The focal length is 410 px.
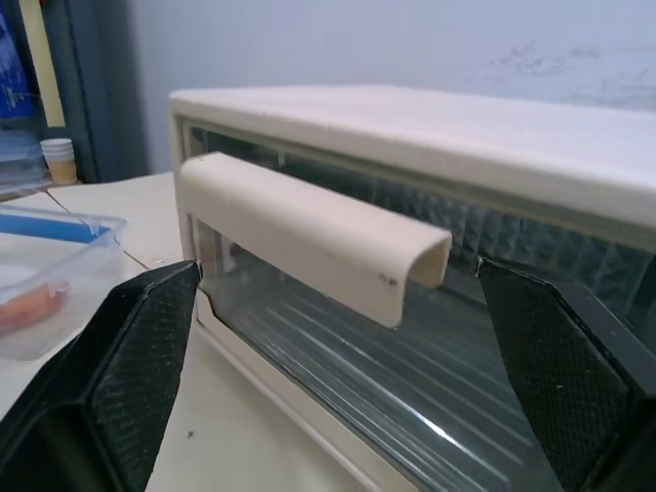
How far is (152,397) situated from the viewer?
0.236 ft

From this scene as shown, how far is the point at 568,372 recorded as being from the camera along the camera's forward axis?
66 mm

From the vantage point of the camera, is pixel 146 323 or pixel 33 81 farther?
pixel 33 81

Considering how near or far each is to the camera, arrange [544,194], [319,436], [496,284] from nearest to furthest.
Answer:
[496,284] → [544,194] → [319,436]

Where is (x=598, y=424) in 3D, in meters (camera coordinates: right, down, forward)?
(0.042, 0.027, 0.060)

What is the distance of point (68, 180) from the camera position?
103.2cm

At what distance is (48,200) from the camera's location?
670 mm

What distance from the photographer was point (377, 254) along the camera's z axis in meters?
0.12

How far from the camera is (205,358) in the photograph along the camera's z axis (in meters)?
0.31

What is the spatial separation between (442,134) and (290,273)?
76 millimetres

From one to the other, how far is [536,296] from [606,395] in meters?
0.02

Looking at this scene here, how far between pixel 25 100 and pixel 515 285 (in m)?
1.28

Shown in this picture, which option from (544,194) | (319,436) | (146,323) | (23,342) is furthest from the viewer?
(23,342)

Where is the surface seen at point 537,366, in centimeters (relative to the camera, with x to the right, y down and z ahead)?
(4.0, 2.3, 7.4)

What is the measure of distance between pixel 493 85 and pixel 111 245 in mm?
487

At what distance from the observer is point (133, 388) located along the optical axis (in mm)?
66

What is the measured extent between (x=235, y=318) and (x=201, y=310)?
0.082 feet

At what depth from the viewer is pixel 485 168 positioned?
135 mm

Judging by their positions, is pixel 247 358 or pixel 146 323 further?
pixel 247 358

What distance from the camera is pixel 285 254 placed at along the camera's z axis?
156 millimetres

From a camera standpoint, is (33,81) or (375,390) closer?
(375,390)

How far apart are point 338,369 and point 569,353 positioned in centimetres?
21.0

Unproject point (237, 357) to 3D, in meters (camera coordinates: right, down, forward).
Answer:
(-0.056, 0.074, 0.267)
